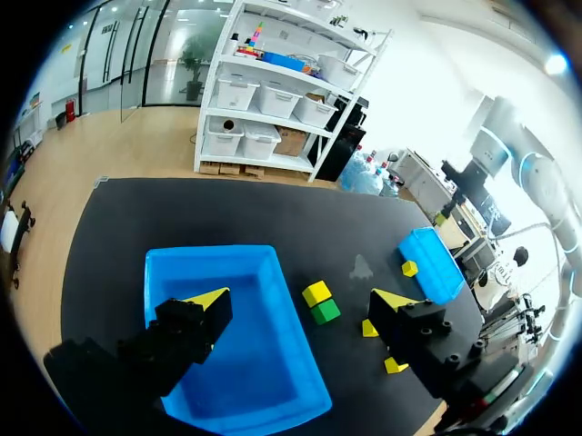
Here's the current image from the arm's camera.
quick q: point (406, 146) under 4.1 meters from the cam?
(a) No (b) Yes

b

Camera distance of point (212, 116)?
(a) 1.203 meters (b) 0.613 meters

a

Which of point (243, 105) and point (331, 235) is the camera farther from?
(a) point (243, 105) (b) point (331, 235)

a

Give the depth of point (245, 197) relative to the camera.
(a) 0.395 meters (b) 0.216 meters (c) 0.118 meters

a

